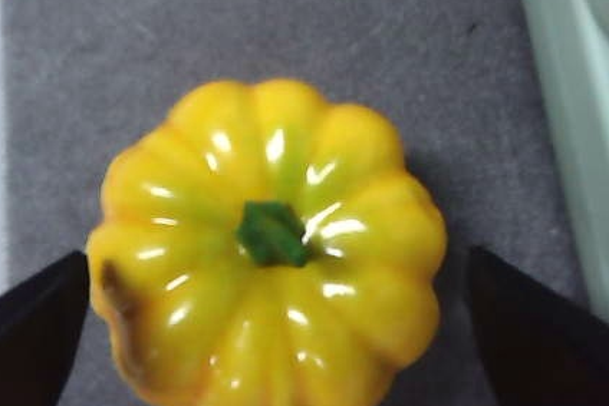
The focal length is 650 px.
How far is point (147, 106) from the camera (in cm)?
19.1
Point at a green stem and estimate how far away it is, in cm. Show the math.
Pixel: (270, 231)
Edge pixels: (236, 233), (303, 233)
Size in the image = 303 - 236 = 67 px
Actual size ~ 1.3 cm
Depth = focal length * actual size / size in the image = 650 * 1.3 / 67 = 12.6 cm
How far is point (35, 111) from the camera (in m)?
0.191
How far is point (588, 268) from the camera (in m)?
0.147
